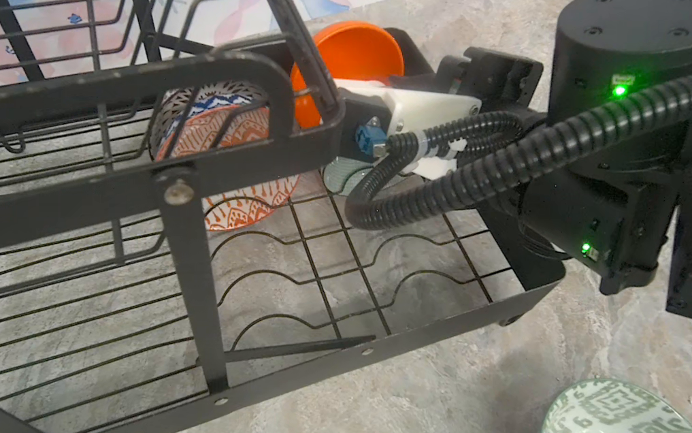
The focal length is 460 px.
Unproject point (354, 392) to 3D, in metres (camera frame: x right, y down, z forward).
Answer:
(0.004, 0.121, 0.344)

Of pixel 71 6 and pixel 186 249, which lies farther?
pixel 71 6

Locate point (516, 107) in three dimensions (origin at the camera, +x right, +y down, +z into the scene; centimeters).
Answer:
(10.3, -6.2, 28.6)

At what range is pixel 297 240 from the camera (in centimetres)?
39.8

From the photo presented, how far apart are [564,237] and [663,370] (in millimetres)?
229

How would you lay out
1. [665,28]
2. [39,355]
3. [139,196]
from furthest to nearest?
[39,355] > [665,28] > [139,196]

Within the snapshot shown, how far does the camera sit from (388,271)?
0.401 metres

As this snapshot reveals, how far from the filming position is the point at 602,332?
1.325 feet

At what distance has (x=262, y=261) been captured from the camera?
38.7 cm

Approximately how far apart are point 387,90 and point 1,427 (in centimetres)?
24.6

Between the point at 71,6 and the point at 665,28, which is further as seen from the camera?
the point at 71,6

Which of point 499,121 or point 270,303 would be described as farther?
point 270,303

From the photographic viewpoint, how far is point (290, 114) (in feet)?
0.405

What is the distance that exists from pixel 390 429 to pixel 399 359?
4.8 cm

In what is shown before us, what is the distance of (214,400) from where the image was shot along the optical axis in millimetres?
276

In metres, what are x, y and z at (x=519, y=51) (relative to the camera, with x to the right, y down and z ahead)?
(0.218, -0.198, 0.595)

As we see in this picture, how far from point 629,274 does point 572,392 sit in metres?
0.106

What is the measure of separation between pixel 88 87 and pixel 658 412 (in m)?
0.372

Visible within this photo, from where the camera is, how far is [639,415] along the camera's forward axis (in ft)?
1.072

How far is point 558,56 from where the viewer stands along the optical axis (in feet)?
0.641

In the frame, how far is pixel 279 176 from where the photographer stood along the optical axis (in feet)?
0.457

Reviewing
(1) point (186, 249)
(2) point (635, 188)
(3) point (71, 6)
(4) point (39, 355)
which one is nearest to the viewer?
(1) point (186, 249)
